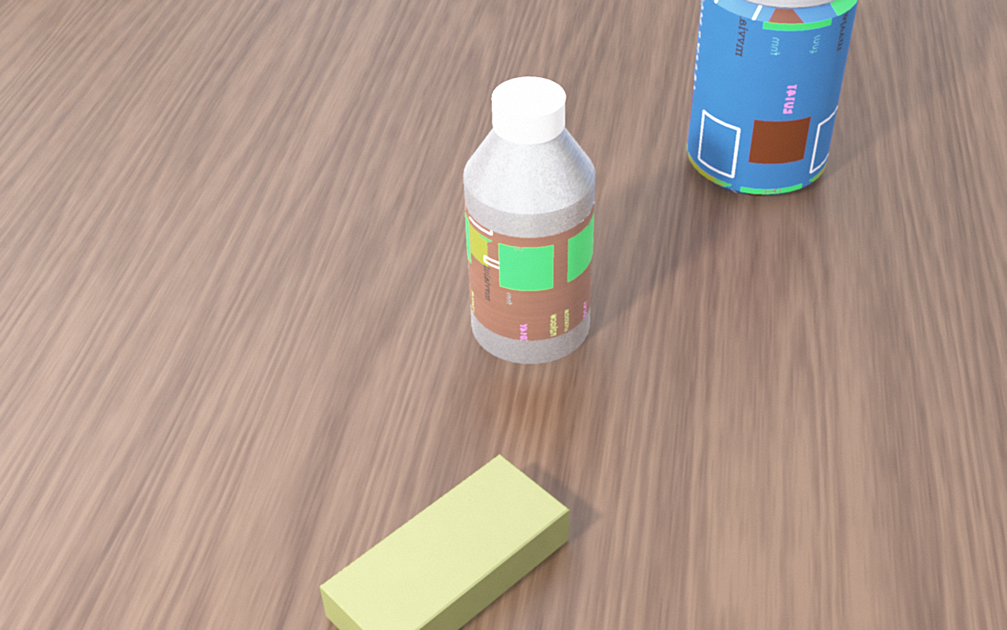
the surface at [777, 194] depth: 65 centimetres
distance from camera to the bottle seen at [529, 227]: 51 centimetres
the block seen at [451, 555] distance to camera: 46 centimetres
